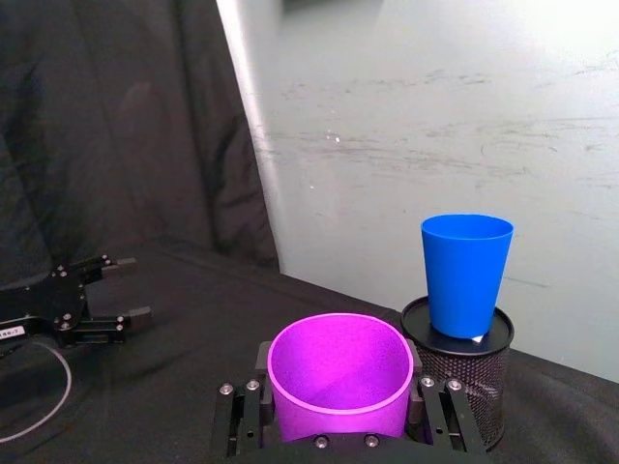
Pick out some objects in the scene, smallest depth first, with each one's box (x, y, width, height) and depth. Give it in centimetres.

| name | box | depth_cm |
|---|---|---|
| blue cup | [422, 215, 92, 123] | 25.4 |
| black mesh pen holder | [401, 297, 113, 153] | 26.6 |

